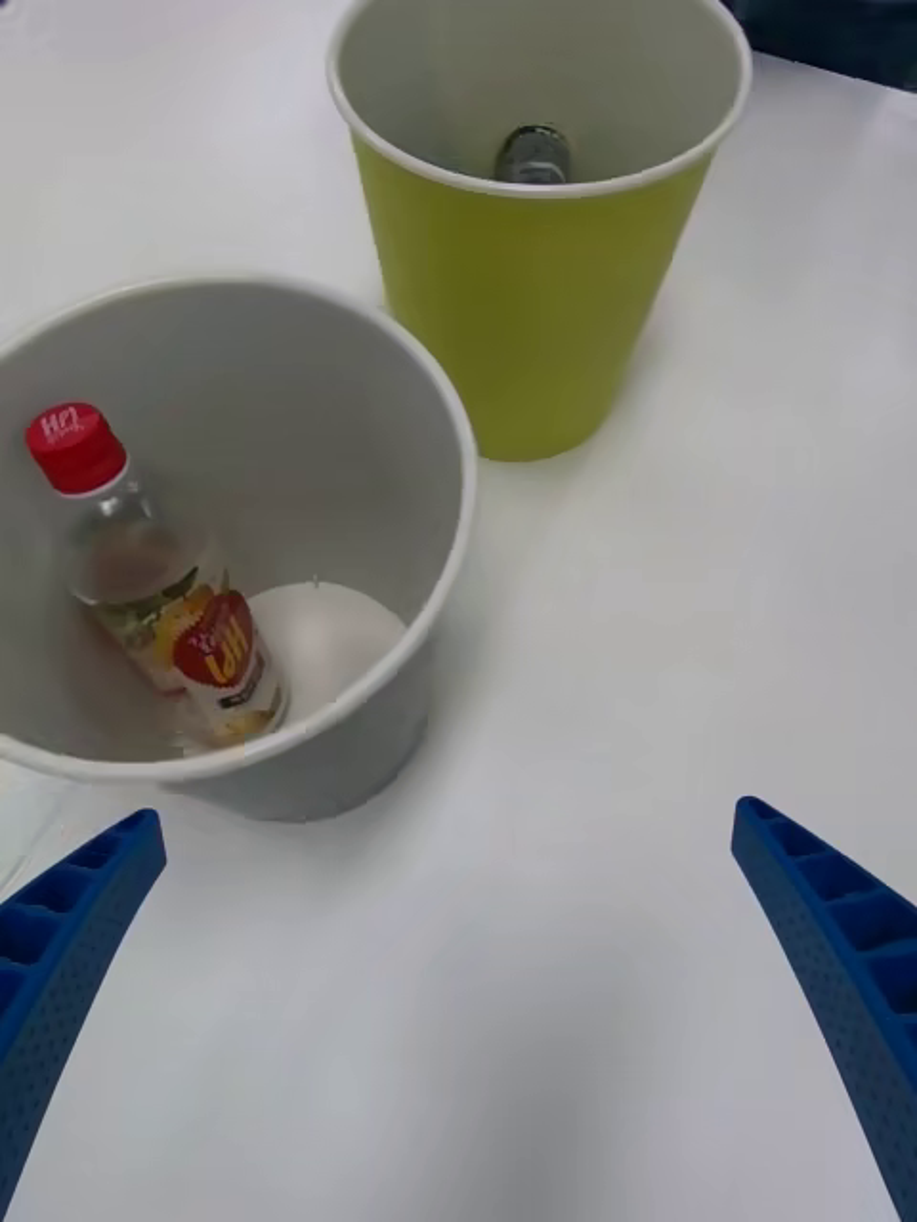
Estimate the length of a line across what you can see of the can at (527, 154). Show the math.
Actual size ≈ 4.4 cm
Edges: (497, 154), (568, 154)
Size in pixels = 568 - 497 = 71 px
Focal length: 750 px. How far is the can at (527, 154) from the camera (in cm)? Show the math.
Depth = focal length * actual size / size in pixels = 750 * 4.4 / 71 = 46.5 cm
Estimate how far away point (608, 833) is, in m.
0.42
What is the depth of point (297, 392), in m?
0.35
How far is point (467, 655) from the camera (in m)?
0.47
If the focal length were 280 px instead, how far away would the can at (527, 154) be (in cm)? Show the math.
Depth = focal length * actual size / size in pixels = 280 * 4.4 / 71 = 17.4 cm
